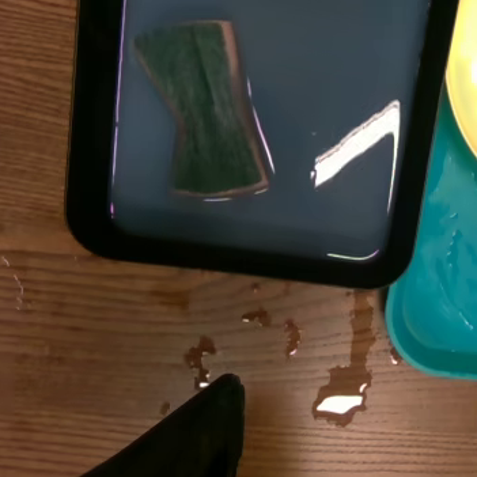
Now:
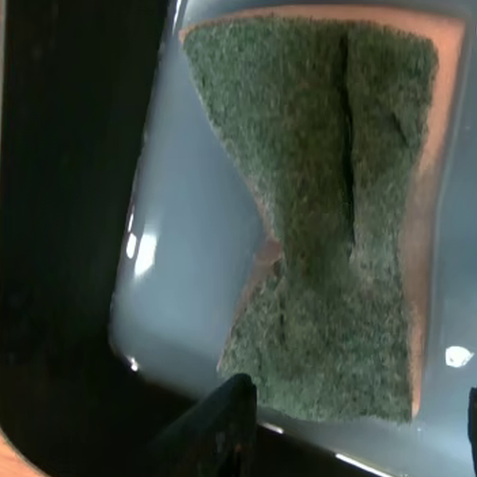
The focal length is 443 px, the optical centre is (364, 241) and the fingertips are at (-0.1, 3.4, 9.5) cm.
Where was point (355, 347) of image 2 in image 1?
[227, 149]
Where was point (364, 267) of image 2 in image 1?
[222, 115]
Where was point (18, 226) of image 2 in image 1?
[79, 114]
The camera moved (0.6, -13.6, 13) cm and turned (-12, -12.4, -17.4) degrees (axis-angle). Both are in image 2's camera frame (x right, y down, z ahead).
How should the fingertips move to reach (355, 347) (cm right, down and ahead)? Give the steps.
Match in image 1: (227, 149)
Lens distortion: small
Without the rotation = (227, 149) rotated by (12, 12.4, 17.4) degrees = (368, 28)
Shift in y = 28 − 347 = -319 px
Pixels from centre = 28 − 241 = -213 px
Depth = (focal length × move down − pixels from centre × move ahead) / shift = (443 × (-13.6) − (-213) × 13) / (-319) = (-6024.8 − (-2769)) / (-319) = -3255.8 / (-319) = 10.2 cm
Right of the camera = (x − centre x) × depth / focal length = (355 − 364) × 10.2 / 443 = -0.2 cm
Down from the camera = (y − centre y) × depth / focal length = (347 − 241) × 10.2 / 443 = 2.4 cm
Offset = (right, down, depth) − fingertips = (-0.2, 2.4, 10.2) − (-0.1, 3.4, 9.5) = (-0.1, -1.0, 0.7) cm
Between the fingers? maybe
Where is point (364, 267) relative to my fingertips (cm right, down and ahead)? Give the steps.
Match in image 1: (222, 115)
Lens distortion: small
Without the rotation = (222, 115) rotated by (12, 12.4, 17.4) degrees = (373, -11)
Shift in y = -11 − 267 = -278 px
Pixels from centre = -11 − 241 = -252 px
Depth = (focal length × move down − pixels from centre × move ahead) / shift = (443 × (-13.6) − (-252) × 13) / (-278) = (-6024.8 − (-3276)) / (-278) = -2748.8 / (-278) = 9.9 cm
Right of the camera = (x − centre x) × depth / focal length = (364 − 364) × 9.9 / 443 = 0.0 cm
Down from the camera = (y − centre y) × depth / focal length = (267 − 241) × 9.9 / 443 = 0.6 cm
Offset = (right, down, depth) − fingertips = (0.0, 0.6, 9.9) − (-0.1, 3.4, 9.5) = (0.1, -2.8, 0.4) cm
Between the fingers? no
